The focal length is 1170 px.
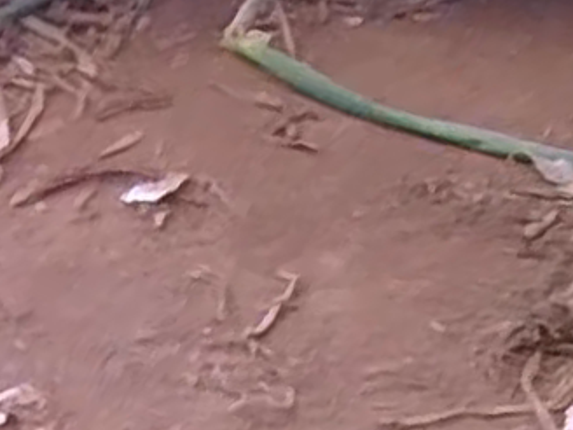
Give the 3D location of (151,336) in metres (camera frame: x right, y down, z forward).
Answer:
(-0.087, 0.078, 0.751)

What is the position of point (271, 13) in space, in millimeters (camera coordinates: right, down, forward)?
(-14, -200, 1164)

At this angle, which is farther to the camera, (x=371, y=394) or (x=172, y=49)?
(x=172, y=49)

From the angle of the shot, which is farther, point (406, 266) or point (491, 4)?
point (491, 4)

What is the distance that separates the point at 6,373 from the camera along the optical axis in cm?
71.9

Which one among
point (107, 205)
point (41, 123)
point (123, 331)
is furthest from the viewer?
point (41, 123)

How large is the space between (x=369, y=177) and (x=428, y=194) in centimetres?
5.2

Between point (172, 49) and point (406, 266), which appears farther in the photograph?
point (172, 49)

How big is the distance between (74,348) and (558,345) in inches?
11.91

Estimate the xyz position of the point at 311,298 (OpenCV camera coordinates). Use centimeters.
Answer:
(1.7, 5.6, 79.1)

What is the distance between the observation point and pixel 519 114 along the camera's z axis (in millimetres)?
1090

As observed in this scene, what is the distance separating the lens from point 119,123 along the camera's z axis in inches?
40.39

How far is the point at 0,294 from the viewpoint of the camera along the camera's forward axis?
79.8 centimetres

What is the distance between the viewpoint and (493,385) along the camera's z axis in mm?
702

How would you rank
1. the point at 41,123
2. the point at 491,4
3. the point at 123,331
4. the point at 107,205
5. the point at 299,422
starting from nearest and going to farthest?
1. the point at 299,422
2. the point at 123,331
3. the point at 107,205
4. the point at 41,123
5. the point at 491,4

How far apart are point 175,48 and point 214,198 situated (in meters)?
0.288

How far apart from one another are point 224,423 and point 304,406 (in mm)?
49

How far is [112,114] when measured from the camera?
3.397 feet

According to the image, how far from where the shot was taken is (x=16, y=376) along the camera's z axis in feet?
2.346

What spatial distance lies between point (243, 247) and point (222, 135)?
15.4 centimetres

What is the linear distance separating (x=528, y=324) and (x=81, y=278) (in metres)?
0.307

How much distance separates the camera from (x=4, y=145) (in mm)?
972

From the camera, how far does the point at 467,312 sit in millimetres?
759
